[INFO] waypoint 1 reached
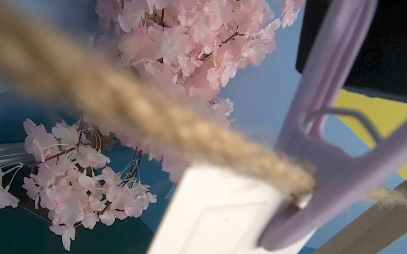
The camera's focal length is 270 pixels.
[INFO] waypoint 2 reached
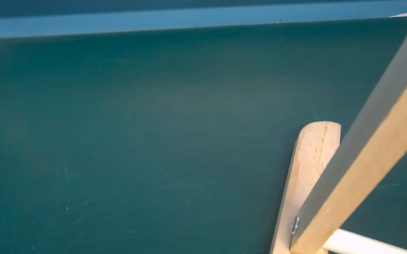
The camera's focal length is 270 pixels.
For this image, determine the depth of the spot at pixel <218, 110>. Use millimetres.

264

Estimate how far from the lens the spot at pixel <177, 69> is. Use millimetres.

306

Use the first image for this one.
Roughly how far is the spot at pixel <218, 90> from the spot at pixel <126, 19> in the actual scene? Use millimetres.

189

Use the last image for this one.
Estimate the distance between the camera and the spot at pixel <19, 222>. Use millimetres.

172

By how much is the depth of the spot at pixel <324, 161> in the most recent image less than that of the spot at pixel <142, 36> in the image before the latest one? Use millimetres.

179

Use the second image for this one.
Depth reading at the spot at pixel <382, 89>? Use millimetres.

104

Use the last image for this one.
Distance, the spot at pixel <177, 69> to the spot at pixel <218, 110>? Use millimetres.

74

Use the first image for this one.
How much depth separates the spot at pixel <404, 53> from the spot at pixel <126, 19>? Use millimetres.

247

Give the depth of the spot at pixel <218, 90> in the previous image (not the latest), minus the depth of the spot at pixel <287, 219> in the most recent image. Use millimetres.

319

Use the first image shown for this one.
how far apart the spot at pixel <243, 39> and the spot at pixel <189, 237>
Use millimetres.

457

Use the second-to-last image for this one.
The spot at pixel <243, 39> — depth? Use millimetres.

485

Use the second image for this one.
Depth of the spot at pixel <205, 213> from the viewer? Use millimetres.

189

